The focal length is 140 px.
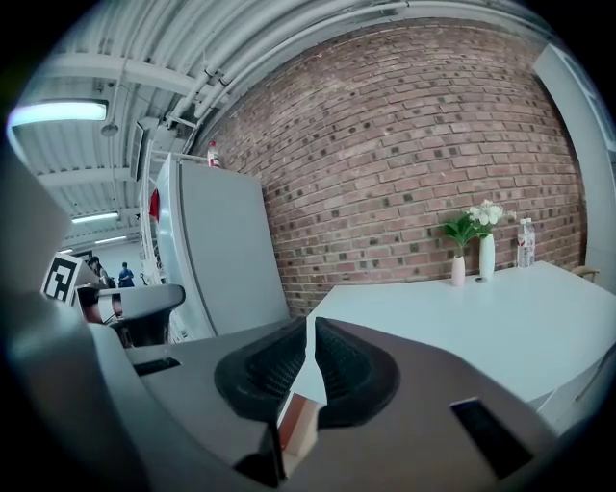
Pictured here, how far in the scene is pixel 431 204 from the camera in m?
0.556

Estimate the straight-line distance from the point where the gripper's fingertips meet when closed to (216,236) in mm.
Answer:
664

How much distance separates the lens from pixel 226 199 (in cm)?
67.3

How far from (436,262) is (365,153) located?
0.658 metres

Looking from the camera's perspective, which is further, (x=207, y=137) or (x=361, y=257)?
(x=207, y=137)

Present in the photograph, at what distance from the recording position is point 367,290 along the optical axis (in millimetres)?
703

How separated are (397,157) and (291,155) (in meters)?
0.624

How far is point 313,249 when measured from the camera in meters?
0.886

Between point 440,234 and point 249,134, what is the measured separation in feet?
4.878

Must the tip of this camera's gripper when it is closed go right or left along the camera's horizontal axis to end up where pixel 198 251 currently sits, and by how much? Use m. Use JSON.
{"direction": "left", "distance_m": 0.459}

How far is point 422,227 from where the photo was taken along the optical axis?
0.596 meters

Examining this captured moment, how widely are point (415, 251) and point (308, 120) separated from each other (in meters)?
0.981

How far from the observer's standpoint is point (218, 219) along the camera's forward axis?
0.621 meters

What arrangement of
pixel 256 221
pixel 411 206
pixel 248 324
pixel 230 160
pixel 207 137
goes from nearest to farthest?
pixel 411 206 < pixel 248 324 < pixel 256 221 < pixel 230 160 < pixel 207 137

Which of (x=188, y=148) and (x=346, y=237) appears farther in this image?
(x=188, y=148)

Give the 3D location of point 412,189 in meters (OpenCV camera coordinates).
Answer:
(0.484, -0.275, 0.586)

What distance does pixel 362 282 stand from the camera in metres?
0.779

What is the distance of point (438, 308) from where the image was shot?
39.7cm

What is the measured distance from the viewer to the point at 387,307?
0.513 meters

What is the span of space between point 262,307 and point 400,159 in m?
1.078

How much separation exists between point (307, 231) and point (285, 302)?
1.700 feet

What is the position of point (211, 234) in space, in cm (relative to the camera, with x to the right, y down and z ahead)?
(-44.7, -5.7, 58.4)

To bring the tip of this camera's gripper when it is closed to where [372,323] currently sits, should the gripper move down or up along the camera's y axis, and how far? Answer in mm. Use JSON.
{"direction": "down", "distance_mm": 212}

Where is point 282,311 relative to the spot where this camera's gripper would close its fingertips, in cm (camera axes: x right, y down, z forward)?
(-18.4, 38.6, 83.2)

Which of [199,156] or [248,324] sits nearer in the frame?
[248,324]

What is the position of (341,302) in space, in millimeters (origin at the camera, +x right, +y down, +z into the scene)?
(143, 256, 652)

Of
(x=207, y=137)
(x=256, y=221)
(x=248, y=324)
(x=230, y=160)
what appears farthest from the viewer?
(x=207, y=137)
